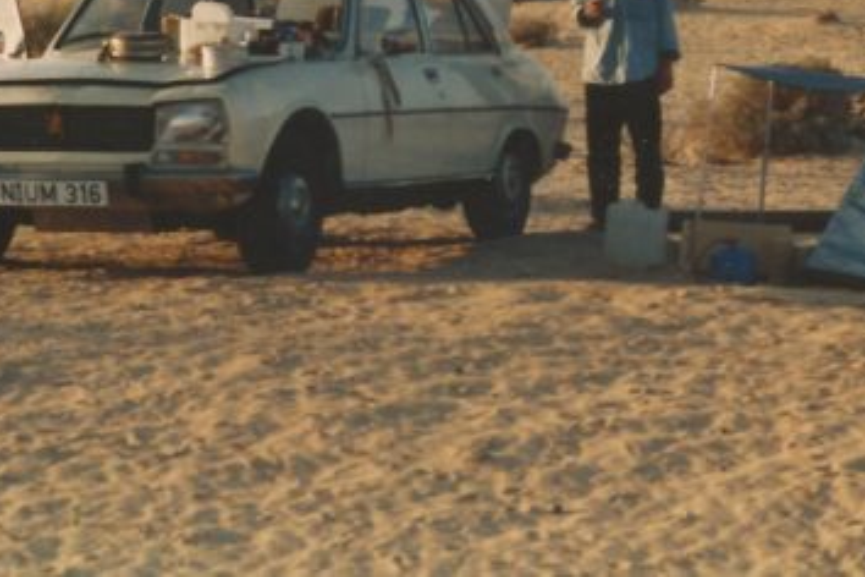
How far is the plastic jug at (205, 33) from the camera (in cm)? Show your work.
Edge pixels: (197, 1), (197, 59)
Physical span ≈ 29.1 cm
Apparent span = 59 - 1 = 58 px
Focal length ≈ 2240 px
Distance from the camera = focal length × physical span / apparent span = 2240 × 29.1 / 58 = 1123.9 cm
